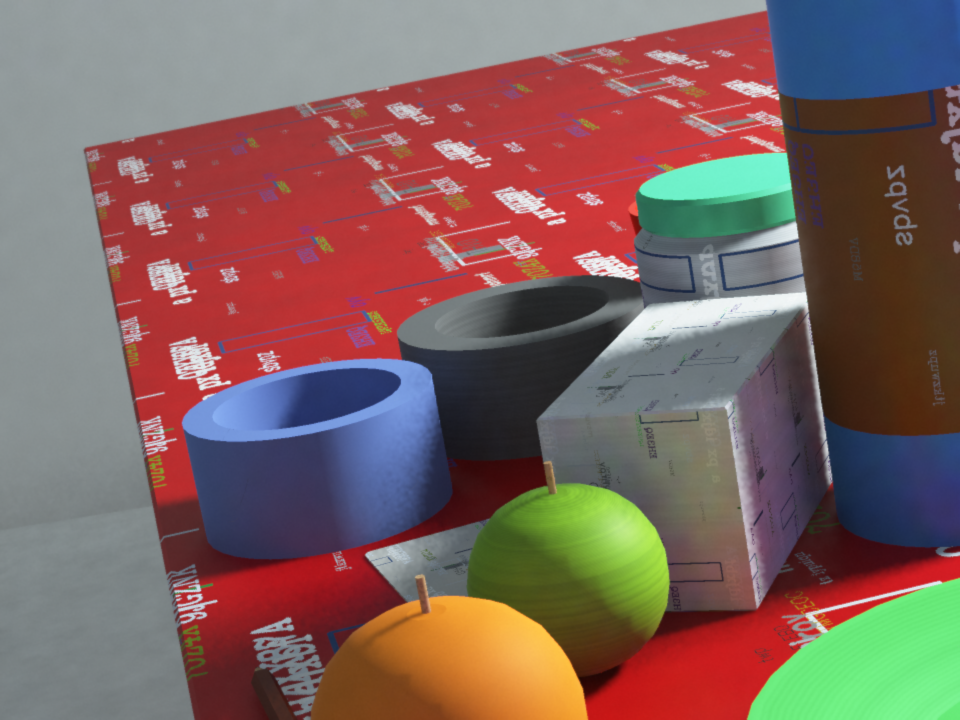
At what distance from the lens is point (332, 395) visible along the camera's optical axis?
3.105ft

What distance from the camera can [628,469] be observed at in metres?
0.746

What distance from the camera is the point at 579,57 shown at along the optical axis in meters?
2.002

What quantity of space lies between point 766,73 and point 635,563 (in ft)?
3.629

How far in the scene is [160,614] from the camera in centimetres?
309.1

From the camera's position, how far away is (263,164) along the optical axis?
174.9 cm

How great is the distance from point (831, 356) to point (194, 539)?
28.0 cm

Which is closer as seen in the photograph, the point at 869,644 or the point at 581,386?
the point at 869,644

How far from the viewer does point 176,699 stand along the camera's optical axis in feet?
9.170

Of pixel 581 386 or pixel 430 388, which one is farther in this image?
pixel 430 388

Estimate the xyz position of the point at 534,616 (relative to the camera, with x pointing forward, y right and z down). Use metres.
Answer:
(0.692, 0.016, 0.078)

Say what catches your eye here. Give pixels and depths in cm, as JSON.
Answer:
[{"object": "box", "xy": [704, 439], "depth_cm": 73.4}]

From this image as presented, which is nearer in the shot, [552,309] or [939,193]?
[939,193]

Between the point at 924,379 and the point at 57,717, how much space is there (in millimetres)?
2197

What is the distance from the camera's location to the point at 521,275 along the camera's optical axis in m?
1.254

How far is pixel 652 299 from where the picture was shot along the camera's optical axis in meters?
0.890

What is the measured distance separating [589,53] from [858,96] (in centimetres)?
129.3

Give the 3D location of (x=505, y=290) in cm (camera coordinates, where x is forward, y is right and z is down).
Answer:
(102.3, 1.1, -3.1)
